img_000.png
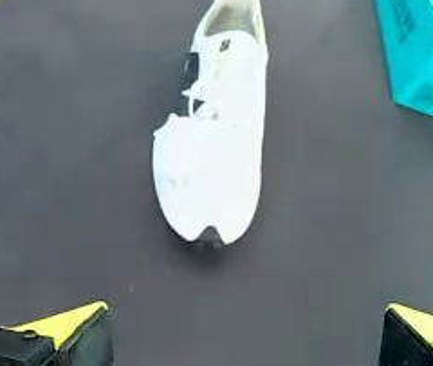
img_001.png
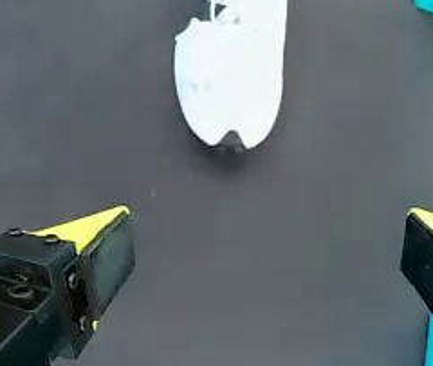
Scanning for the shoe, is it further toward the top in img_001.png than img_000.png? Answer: Yes
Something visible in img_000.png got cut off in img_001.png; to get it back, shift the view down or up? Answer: Up
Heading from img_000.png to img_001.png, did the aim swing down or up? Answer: Down
